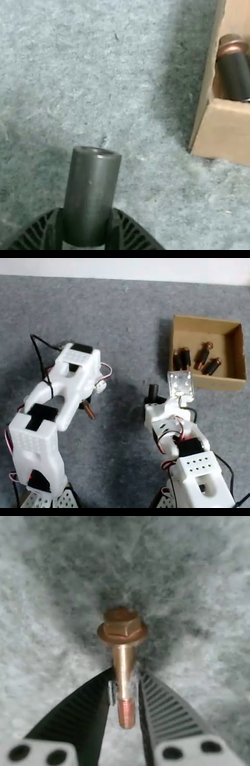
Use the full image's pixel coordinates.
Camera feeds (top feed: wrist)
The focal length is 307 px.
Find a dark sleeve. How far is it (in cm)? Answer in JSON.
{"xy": [91, 190], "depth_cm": 12.0}
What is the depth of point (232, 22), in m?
0.211
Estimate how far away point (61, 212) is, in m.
0.128
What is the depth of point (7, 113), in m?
0.205
